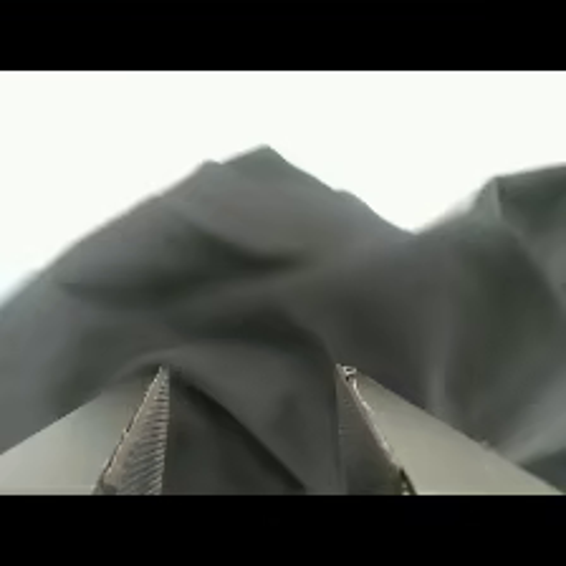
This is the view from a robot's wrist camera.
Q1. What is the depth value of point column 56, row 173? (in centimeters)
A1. Approximately 20.7cm.

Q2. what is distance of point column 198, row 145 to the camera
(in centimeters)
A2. Roughly 22.4cm.

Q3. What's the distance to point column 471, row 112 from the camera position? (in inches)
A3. 10.6in, roughly.

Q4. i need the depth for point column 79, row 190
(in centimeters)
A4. 21.1cm, roughly.

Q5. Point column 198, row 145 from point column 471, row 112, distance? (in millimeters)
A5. My estimate is 128mm.

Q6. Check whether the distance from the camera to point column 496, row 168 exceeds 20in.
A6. no

